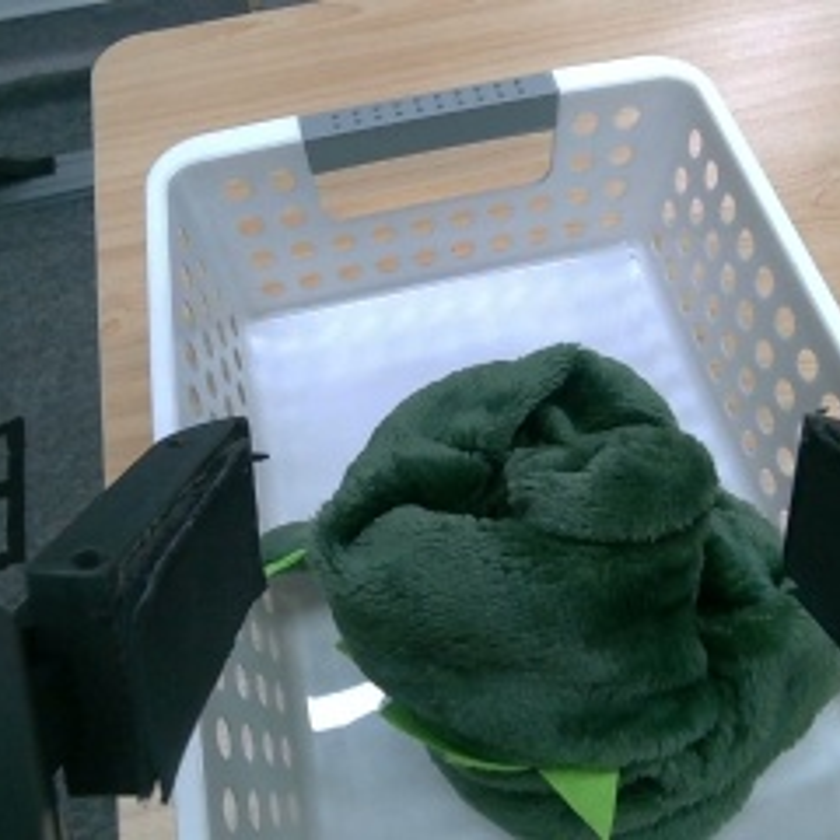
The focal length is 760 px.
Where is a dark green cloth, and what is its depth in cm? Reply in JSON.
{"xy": [572, 617], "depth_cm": 13.5}
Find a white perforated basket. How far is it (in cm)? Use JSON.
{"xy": [638, 257], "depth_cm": 28.9}
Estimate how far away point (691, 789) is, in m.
0.16
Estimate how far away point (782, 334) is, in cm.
21.0
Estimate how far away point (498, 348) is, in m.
0.28
